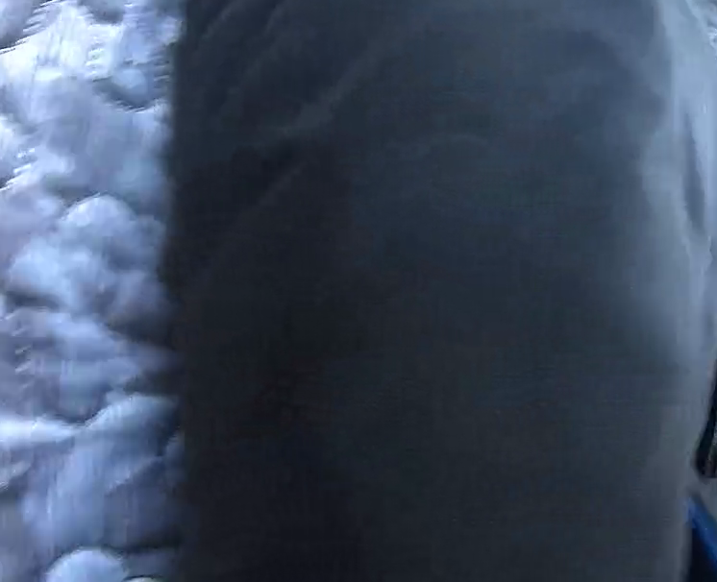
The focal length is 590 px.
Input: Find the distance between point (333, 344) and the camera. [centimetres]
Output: 9.3 cm
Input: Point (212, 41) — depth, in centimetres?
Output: 13.7 cm
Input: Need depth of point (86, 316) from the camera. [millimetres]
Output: 140 mm
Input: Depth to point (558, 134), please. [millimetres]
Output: 89 mm
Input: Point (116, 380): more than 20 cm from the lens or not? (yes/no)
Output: no
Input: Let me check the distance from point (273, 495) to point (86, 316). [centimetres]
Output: 7.9 cm
